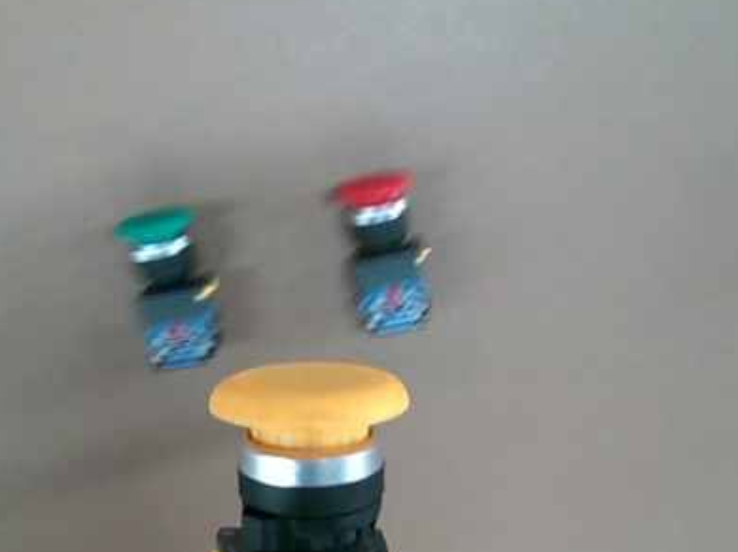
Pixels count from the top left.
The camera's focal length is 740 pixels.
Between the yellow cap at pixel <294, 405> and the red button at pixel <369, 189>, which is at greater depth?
It's the red button.
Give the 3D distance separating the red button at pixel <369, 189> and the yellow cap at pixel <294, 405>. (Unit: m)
Approximately 0.243 meters.
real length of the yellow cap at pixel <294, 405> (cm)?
Roughly 4.0 centimeters at its longest.
